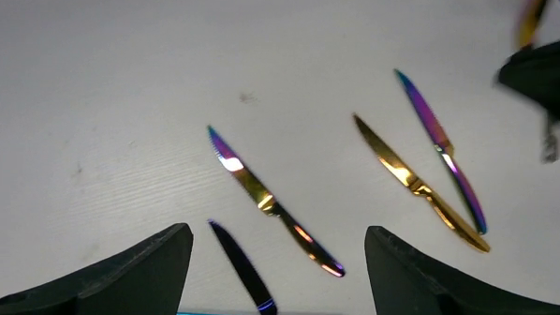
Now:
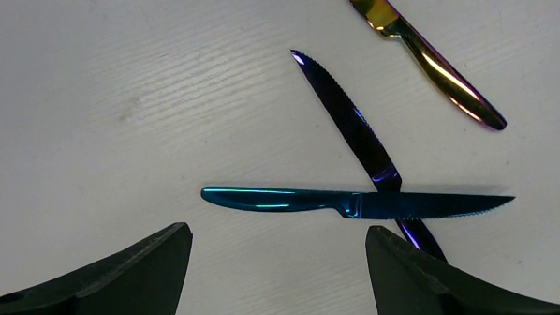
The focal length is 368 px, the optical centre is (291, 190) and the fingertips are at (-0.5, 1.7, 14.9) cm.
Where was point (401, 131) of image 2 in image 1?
[278, 275]
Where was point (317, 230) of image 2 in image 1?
out of view
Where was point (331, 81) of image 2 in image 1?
[232, 240]
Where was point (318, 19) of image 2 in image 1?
[227, 201]
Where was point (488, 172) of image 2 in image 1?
[336, 305]
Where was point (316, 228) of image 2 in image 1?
out of view
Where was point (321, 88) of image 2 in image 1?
[226, 244]
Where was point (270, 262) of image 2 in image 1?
out of view
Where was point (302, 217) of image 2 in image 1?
out of view
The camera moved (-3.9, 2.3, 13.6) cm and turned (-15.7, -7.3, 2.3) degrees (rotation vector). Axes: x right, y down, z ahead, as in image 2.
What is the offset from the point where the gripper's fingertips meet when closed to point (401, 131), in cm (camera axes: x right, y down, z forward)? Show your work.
Same point in image 1: (278, 275)
Lens distortion: small
With the camera's turn undone = (278, 275) rotated by (15.7, 7.3, -2.3) degrees = (326, 172)
Shift in x = 326 - 401 = -75 px
Pixels from centre = 326 - 291 = 35 px
Depth = (focal length * move right - pixels from centre * move ahead) / shift = (368 * (-3.9) - 35 * 13.6) / (-75) = (-1435.2 - 476) / (-75) = -1911.2 / (-75) = 25.5 cm
Right of the camera = (x - centre x) * depth / focal length = (401 - 291) * 25.5 / 368 = 7.6 cm
Down from the camera = (y - centre y) * depth / focal length = (131 - 190) * 25.5 / 368 = -4.1 cm
Offset = (right, down, depth) - fingertips = (7.6, -4.1, 25.5) - (-0.5, 1.7, 14.9) = (8.1, -5.8, 10.6) cm
Would closing now pinch that exact spot? no
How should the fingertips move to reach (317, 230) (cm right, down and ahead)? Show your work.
Same point in image 1: out of view, so can't triangulate
Estimated depth: about 26.3 cm
Right of the camera = (x - centre x) * depth / focal length = (317 - 291) * 26.3 / 368 = 1.9 cm
Down from the camera = (y - centre y) * depth / focal length = (230 - 190) * 26.3 / 368 = 2.9 cm
Offset = (right, down, depth) - fingertips = (1.9, 2.9, 26.3) - (-0.5, 1.7, 14.9) = (2.4, 1.2, 11.4) cm
Would closing now pinch that exact spot? no
